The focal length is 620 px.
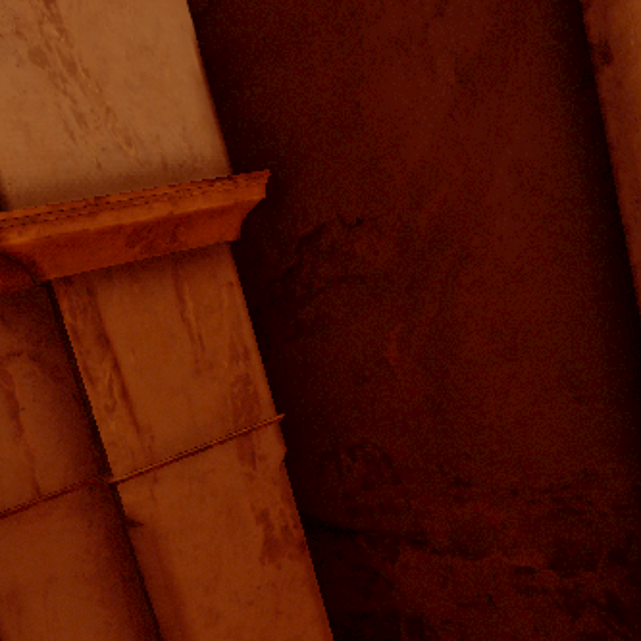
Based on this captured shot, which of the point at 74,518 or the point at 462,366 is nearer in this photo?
the point at 74,518

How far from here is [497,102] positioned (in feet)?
9.27

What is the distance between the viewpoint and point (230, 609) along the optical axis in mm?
2287

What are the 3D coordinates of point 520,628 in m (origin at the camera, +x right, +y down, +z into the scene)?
(1.08, 1.68, 3.25)

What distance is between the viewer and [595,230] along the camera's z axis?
8.90 ft

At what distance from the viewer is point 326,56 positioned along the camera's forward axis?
3.21m

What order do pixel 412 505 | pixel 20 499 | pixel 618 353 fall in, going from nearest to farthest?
1. pixel 20 499
2. pixel 618 353
3. pixel 412 505

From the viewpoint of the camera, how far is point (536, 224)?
2833mm

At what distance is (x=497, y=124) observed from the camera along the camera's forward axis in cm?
284

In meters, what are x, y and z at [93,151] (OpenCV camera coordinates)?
(-0.77, -0.56, 2.10)

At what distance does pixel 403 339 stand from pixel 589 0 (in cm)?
166

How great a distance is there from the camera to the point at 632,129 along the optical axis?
227cm

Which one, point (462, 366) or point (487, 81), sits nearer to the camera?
point (487, 81)

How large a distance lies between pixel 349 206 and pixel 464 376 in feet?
3.51

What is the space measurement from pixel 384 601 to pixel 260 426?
6.42ft

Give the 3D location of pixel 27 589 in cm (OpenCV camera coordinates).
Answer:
(-103, 95, 207)

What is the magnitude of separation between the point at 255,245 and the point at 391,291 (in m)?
0.91

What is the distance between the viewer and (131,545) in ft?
7.20

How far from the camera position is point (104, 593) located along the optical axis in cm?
220

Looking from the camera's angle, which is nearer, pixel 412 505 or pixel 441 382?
pixel 441 382

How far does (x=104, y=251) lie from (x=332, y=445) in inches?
79.4

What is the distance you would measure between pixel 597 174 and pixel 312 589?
2.11m

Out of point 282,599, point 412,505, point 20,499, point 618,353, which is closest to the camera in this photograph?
point 20,499
